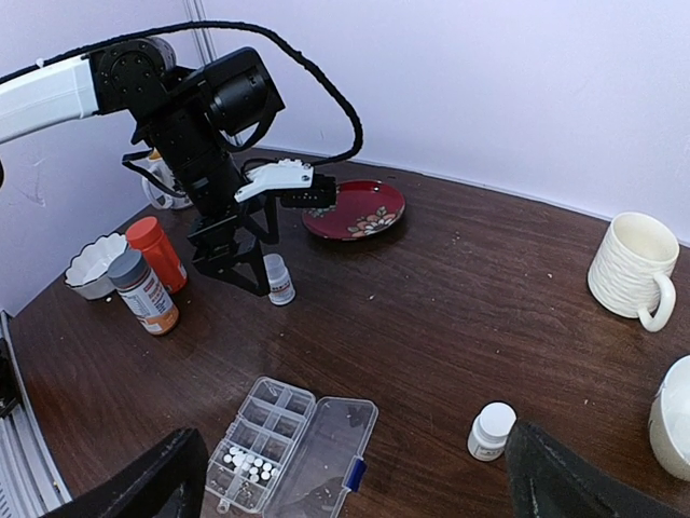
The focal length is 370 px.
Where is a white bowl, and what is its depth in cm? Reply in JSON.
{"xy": [87, 280], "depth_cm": 52.0}
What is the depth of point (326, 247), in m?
0.516
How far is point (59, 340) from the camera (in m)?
0.446
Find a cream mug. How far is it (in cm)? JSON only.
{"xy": [629, 277], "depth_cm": 31.1}
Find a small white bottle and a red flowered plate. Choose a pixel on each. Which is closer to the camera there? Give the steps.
Small white bottle: at (494, 421), depth: about 23.8 cm
Red flowered plate: at (370, 205), depth: about 56.5 cm
Comparison: 23.8 < 56.5
Answer: small white bottle
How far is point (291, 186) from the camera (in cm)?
32.8
